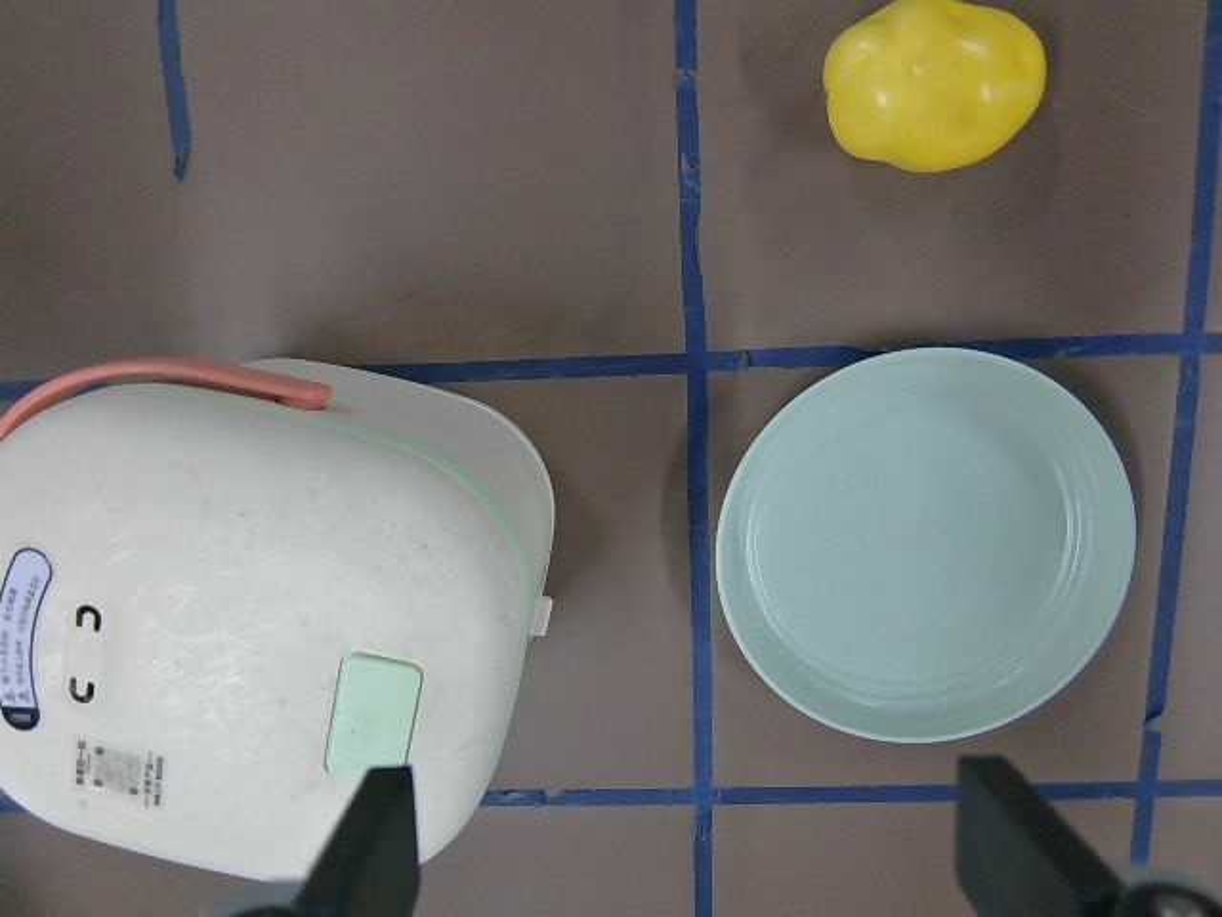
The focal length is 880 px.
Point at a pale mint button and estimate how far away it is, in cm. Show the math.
Location: (379, 688)
Opposite edges: (333, 712), (410, 727)
Size in pixels = sqrt((410 - 333)^2 + (727 - 712)^2) = 78 px
Real size ≈ 2.5 cm
Depth = focal length * real size / size in pixels = 880 * 2.5 / 78 = 28.2 cm
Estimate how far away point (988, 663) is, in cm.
45.0
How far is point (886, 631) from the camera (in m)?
0.449
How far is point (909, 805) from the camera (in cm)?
48.0
